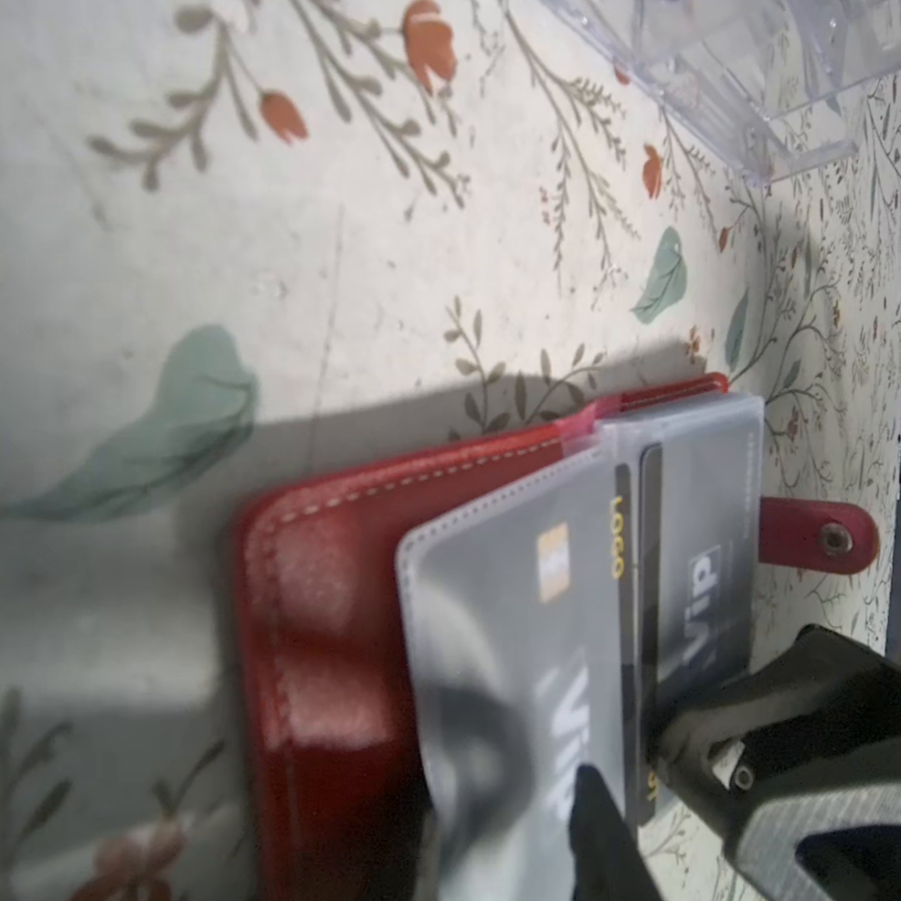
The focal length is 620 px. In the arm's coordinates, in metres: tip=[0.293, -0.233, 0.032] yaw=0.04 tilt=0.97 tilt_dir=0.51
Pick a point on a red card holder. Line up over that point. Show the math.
Red card holder: at (322, 532)
Where the gripper would land: (502, 798)
Gap right in the image ≈ -0.024 m
Gap up in the image ≈ 0.043 m
Image right, in the arm's axes = (cos(yaw), sin(yaw)) = (cos(0.04), sin(0.04)) = (0.999, 0.040)
Image up, in the arm's axes = (-sin(yaw), cos(yaw)) = (-0.040, 0.999)
Move = gap right × image right + gap up × image up = -0.024 × (0.999, 0.040) + 0.043 × (-0.040, 0.999) = (-0.026, 0.042) m
New position = tip + move = (0.293, -0.233) + (-0.026, 0.042) = (0.267, -0.191) m
Length of the move = √((-0.026)² + 0.042²) = 0.049 m
Lined up to begin with (within 0.02 m)? 0.049 ≥ 0.02, so no
